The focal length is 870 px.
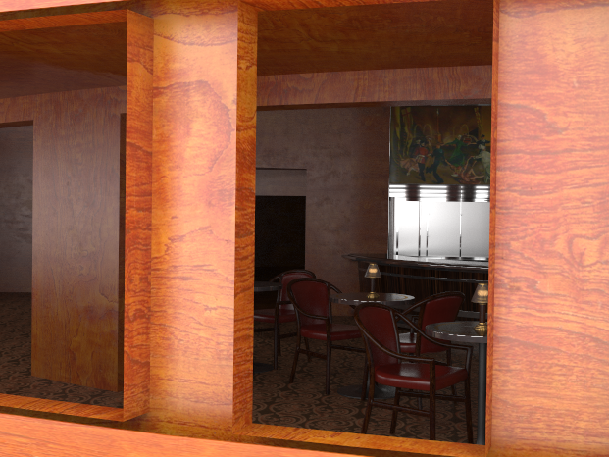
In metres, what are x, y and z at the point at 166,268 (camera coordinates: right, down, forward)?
(-0.50, 0.14, 3.18)

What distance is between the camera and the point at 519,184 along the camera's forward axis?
274 centimetres

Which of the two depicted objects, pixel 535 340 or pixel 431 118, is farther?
pixel 431 118

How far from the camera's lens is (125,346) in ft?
10.1

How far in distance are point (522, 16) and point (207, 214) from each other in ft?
4.16

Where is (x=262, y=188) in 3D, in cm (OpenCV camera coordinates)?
(-73, -69, 1517)

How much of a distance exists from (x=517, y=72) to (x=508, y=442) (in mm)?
1182

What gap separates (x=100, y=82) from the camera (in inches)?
247

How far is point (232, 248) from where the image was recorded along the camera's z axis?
3.08 m

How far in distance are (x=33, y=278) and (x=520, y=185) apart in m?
5.20

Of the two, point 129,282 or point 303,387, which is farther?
point 303,387

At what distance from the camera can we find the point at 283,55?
5.00 meters

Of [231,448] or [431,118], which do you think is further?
[431,118]

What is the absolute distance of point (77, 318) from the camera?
22.0ft

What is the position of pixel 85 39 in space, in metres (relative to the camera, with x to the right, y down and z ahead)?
(-1.16, -1.00, 4.66)

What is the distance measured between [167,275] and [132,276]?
133 millimetres

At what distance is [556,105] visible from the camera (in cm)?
270

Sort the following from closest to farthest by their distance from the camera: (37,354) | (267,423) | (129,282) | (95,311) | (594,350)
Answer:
(594,350) → (129,282) → (267,423) → (95,311) → (37,354)

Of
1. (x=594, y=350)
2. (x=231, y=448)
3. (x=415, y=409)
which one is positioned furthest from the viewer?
(x=415, y=409)

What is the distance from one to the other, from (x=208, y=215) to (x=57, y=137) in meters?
4.11

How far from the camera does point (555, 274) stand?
2709 mm

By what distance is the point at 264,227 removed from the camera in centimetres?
2749

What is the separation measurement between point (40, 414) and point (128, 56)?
144cm
